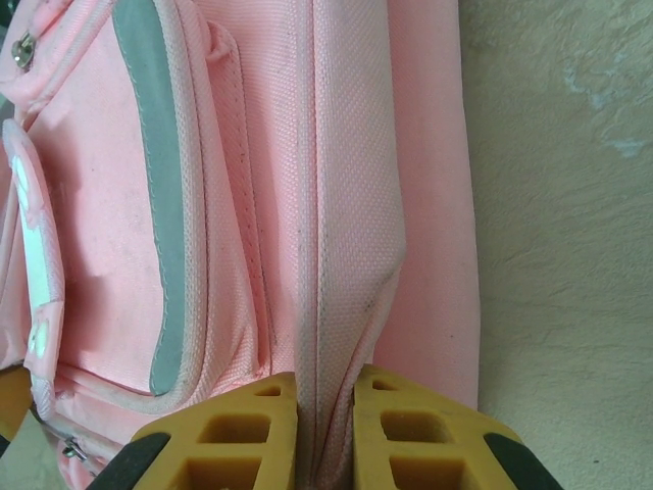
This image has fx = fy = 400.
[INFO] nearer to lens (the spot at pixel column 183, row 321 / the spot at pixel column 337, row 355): the spot at pixel column 337, row 355
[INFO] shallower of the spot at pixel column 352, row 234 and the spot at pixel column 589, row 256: the spot at pixel column 352, row 234
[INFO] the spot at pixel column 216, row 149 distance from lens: 0.115m
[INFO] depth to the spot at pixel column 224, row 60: 0.120m
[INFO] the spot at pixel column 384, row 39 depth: 0.091m
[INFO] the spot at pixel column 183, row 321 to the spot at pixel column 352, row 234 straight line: 0.064m
